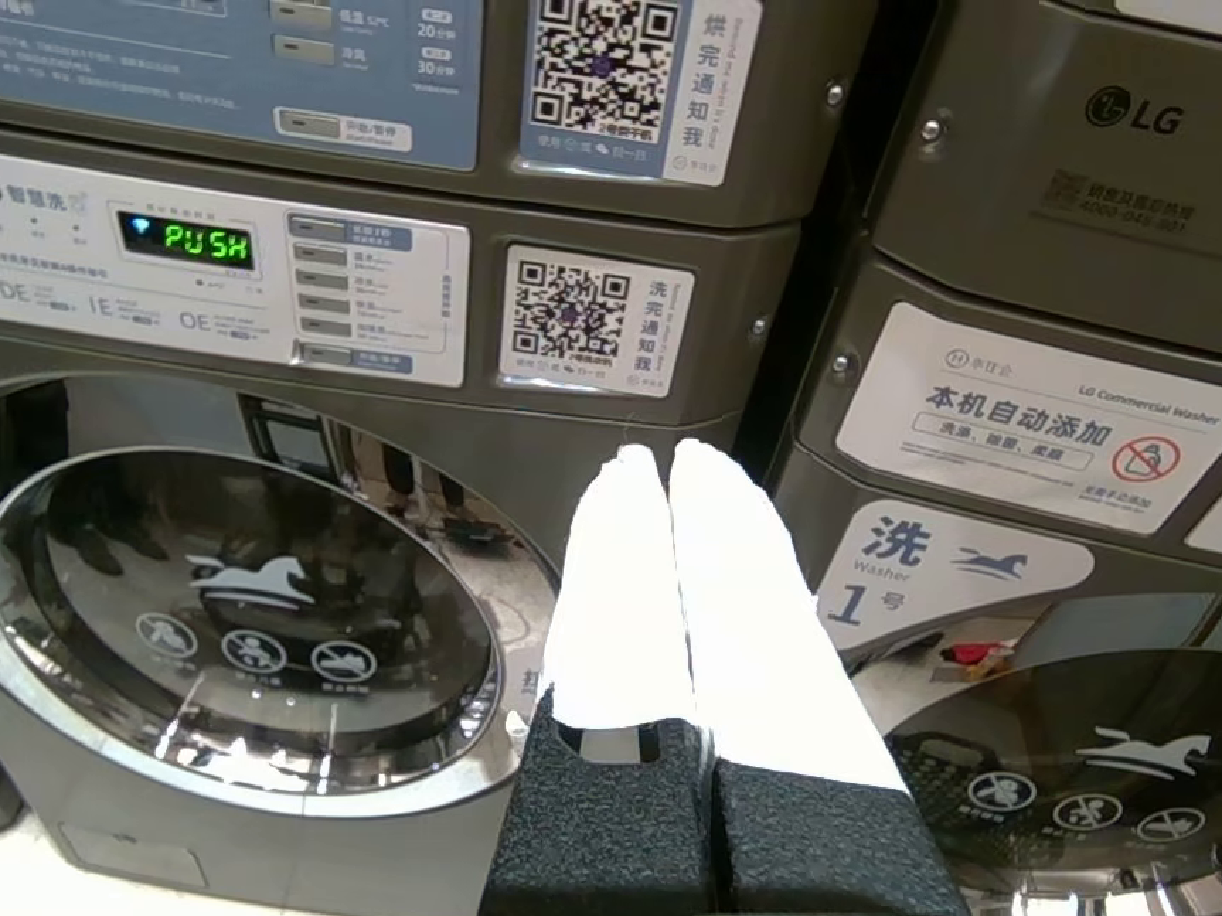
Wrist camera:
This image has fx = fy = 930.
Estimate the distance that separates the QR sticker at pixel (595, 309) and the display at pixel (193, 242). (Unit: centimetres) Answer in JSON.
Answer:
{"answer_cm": 21.6}
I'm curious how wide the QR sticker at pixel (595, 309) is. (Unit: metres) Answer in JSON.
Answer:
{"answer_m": 0.097}
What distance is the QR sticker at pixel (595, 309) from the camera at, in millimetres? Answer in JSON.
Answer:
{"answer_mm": 508}
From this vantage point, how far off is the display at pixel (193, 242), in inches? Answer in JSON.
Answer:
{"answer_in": 19.2}
